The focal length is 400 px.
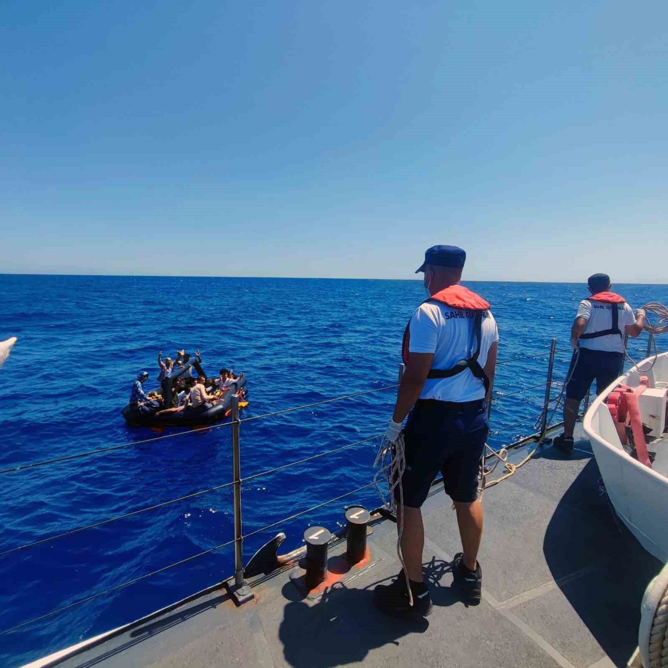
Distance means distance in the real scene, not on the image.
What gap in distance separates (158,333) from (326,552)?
33.4m

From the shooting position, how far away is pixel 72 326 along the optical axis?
118 feet

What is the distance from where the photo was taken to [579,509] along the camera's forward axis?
11.9ft

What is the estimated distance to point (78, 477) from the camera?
32.2 ft

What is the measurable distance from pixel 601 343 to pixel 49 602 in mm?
8332

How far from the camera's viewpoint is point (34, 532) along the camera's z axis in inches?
296

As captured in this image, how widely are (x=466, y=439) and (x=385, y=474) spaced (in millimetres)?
571

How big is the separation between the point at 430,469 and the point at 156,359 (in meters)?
23.3

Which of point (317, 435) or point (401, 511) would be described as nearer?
point (401, 511)

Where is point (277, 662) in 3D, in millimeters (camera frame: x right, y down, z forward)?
(-310, 1801, 2184)

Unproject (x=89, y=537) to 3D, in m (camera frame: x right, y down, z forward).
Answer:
(-4.51, 3.77, 7.36)

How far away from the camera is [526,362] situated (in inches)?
808

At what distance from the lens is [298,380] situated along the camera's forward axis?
18.0 meters

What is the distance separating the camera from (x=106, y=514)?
26.7 feet

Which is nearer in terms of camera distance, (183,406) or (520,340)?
(183,406)

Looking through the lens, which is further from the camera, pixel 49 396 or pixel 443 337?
pixel 49 396

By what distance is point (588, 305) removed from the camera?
4.61 metres

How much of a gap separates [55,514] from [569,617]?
939 centimetres

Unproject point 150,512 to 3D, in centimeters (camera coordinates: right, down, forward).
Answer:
(-393, 383, 855)

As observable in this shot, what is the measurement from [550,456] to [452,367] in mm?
3240

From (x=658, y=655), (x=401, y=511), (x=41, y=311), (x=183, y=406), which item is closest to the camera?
(x=658, y=655)

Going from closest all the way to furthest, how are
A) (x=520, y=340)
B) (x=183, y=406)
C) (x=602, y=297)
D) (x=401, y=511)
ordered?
(x=401, y=511)
(x=602, y=297)
(x=183, y=406)
(x=520, y=340)

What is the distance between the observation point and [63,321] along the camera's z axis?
39.5m
